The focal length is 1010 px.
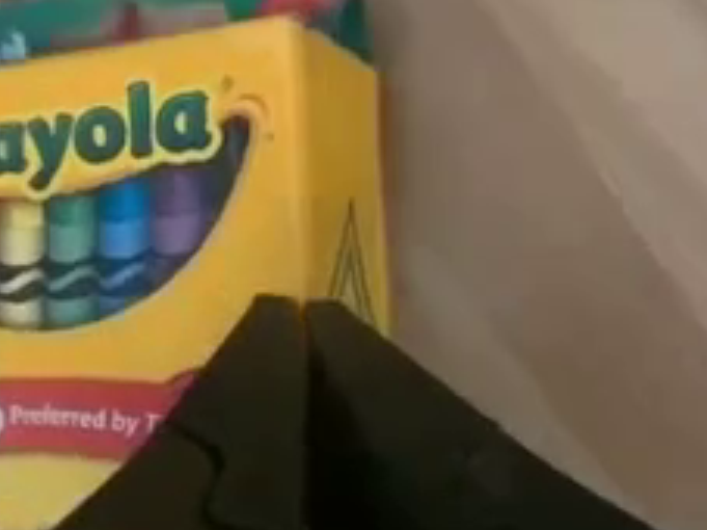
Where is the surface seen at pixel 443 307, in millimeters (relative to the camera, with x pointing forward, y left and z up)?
(142, -12, -5)

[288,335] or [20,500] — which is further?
[20,500]

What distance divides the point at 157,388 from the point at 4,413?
21 mm

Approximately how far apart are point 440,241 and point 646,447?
3.7cm

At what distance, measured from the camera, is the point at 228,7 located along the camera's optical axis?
13.8 cm

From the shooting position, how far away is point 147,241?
11.8 centimetres

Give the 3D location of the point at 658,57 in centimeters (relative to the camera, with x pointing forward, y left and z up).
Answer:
(13.9, -4.0, 2.8)

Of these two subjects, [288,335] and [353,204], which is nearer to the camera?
[288,335]

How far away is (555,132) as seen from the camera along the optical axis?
0.462 feet

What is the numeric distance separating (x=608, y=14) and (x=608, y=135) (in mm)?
17

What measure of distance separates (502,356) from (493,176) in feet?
0.08

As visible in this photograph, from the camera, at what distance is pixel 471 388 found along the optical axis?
14.1 cm

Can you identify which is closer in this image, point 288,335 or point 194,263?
point 288,335

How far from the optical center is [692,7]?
0.14 m

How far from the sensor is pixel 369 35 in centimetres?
14.7

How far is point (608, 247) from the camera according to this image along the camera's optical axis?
139mm

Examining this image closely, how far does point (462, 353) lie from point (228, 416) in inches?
2.70

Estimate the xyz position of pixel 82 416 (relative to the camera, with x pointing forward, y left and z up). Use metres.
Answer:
(0.119, 0.032, -0.018)

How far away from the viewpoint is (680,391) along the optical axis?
0.14 meters

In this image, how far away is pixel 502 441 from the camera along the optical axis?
0.248ft

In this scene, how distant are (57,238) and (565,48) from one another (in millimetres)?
73
